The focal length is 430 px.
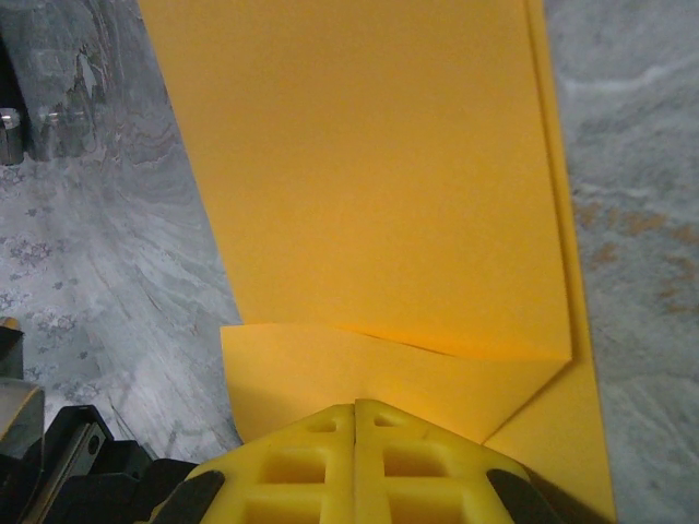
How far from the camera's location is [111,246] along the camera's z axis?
0.274 metres

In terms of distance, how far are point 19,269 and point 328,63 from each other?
2.393 feet

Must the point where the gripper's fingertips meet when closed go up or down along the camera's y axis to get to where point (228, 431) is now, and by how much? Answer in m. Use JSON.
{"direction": "down", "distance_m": 0.040}

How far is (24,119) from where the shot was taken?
1.352ft

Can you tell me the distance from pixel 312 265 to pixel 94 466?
119mm

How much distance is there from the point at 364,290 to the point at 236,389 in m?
0.094

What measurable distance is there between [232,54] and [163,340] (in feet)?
0.616

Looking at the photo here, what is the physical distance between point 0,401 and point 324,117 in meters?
0.078

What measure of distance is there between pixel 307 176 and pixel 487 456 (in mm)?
59

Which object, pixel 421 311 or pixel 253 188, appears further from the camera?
pixel 253 188

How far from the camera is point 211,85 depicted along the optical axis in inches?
4.09

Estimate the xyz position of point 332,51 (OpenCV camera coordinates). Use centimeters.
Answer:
(-0.3, -3.4, 6.9)

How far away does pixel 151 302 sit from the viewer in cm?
23.2

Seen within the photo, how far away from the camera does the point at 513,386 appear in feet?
0.199

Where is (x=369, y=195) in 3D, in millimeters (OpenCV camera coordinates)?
(3, -11, 73)

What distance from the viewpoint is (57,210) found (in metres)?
0.465

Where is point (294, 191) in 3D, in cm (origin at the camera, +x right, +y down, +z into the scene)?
(-1.2, -1.5, 8.9)

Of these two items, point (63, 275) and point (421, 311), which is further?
point (63, 275)

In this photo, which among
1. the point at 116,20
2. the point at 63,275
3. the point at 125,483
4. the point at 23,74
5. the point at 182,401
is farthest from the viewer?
the point at 63,275

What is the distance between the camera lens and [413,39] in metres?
0.057

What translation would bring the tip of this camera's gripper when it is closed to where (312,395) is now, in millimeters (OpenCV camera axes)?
(-11, -1, 18)

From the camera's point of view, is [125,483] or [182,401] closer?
[125,483]

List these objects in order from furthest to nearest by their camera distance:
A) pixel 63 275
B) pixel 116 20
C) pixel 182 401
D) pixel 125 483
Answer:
pixel 63 275, pixel 182 401, pixel 116 20, pixel 125 483

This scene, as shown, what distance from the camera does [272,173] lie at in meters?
0.094

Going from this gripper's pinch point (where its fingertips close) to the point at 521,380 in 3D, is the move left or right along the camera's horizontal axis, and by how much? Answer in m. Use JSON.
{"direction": "right", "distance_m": 0.023}

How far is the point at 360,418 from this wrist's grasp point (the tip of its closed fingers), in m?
0.013

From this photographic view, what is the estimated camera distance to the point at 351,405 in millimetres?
89
